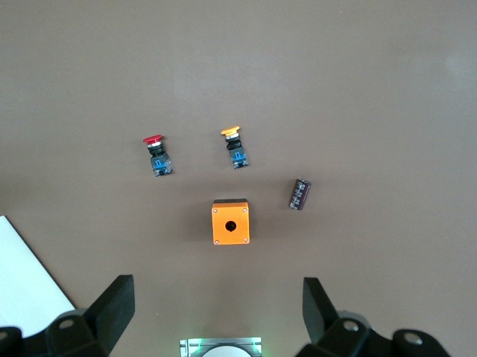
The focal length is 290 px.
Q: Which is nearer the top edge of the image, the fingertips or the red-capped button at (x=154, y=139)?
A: the red-capped button at (x=154, y=139)
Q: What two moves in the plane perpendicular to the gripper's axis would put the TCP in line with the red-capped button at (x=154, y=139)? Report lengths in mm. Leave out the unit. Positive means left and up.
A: [+152, +91]
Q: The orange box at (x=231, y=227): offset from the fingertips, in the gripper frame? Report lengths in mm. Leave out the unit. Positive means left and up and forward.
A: [+3, -84, +410]
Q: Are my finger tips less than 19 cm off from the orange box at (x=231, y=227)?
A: no
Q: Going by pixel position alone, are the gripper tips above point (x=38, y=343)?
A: yes
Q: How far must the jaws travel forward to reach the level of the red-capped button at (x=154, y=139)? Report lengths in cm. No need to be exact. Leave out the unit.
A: 41
